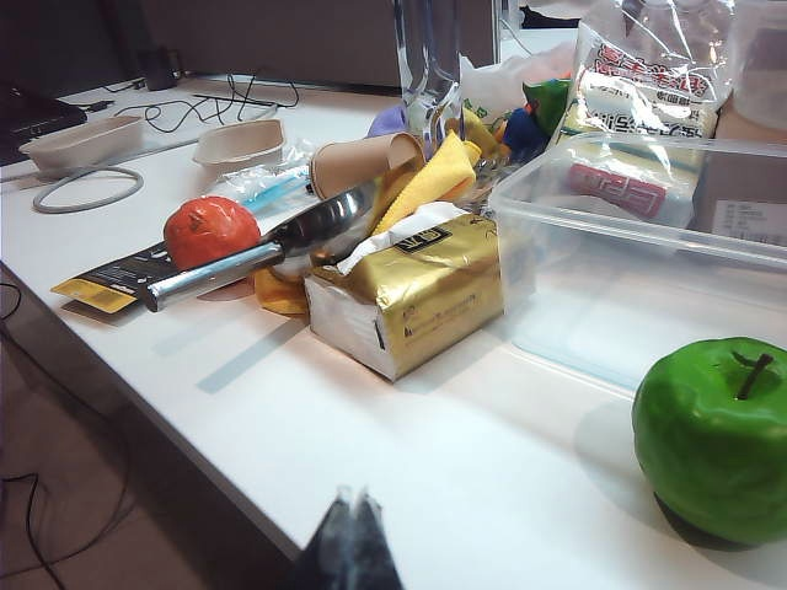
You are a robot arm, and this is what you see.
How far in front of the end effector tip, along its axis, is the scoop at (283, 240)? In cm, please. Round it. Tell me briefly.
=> 31 cm along the approach axis.
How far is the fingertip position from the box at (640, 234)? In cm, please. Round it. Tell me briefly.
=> I estimate 21 cm.
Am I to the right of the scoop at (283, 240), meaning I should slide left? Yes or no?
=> yes
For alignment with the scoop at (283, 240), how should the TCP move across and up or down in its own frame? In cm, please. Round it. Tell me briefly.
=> Go 8 cm to the left and 5 cm down.
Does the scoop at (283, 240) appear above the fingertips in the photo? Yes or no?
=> Yes.
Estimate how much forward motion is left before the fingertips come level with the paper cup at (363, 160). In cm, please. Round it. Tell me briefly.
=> Roughly 45 cm.
